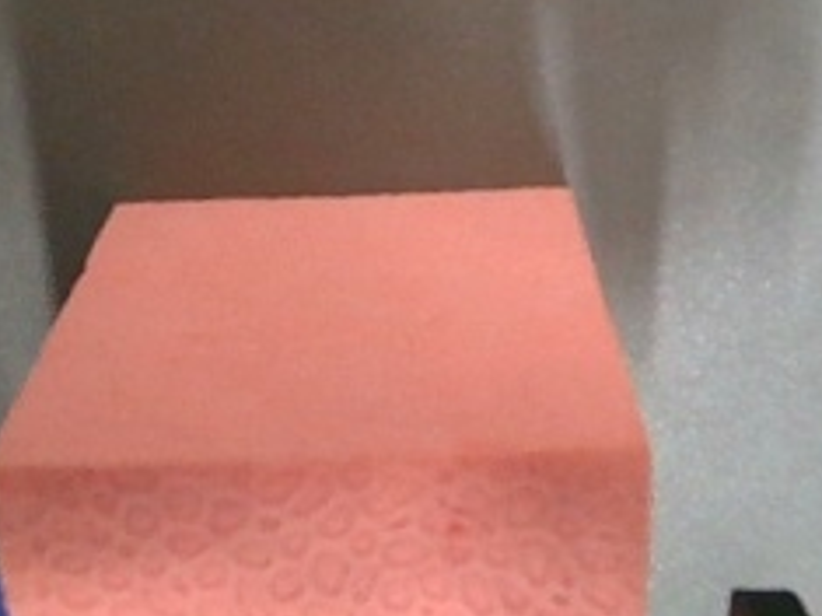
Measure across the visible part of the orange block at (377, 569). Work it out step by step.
Actual size ≈ 5.8 cm
Edge pixels: (3, 578), (646, 563)
Size in the image = √((646 - 3)² + (578 - 563)²) = 643 px
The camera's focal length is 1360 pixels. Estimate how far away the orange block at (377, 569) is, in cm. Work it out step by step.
Depth = focal length · actual size / size in the image = 1360 · 5.8 / 643 = 12.3 cm
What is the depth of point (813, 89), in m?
0.170
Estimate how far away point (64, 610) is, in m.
0.122
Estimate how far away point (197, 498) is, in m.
0.119
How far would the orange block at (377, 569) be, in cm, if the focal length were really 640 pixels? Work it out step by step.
Depth = focal length · actual size / size in the image = 640 · 5.8 / 643 = 5.8 cm
